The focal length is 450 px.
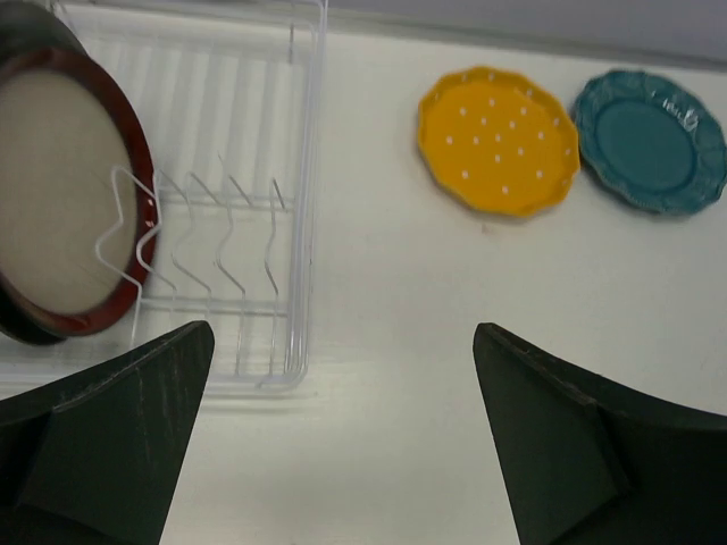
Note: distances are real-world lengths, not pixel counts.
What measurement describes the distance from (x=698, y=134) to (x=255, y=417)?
2.045 ft

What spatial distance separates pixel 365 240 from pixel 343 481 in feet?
0.755

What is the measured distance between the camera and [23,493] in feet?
0.218

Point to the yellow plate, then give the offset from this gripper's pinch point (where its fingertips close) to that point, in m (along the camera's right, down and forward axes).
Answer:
(498, 142), offset (0.165, -0.175, 0.359)

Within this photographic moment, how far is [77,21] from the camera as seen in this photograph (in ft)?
1.597

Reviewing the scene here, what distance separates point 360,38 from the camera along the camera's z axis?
1.772ft

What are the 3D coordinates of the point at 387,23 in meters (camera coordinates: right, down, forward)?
(0.036, -0.322, 0.552)

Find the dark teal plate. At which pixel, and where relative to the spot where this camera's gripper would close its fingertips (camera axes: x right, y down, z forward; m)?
(651,142), offset (0.369, -0.188, 0.396)

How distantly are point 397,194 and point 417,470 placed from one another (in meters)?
0.277

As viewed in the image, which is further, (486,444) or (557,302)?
(557,302)

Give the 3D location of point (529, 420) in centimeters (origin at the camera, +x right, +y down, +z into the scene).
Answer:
(3.9, 3.2, 10.2)

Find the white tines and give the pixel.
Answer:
[227, 226]

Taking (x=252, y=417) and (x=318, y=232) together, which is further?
(x=318, y=232)

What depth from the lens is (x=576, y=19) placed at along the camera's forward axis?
0.572 m

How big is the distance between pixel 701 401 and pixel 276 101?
0.556 meters

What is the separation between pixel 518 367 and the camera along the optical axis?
10.9cm

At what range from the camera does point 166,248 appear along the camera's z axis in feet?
1.391

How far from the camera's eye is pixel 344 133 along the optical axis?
0.495 meters

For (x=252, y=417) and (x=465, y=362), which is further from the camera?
(x=465, y=362)

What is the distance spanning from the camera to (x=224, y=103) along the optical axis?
483mm
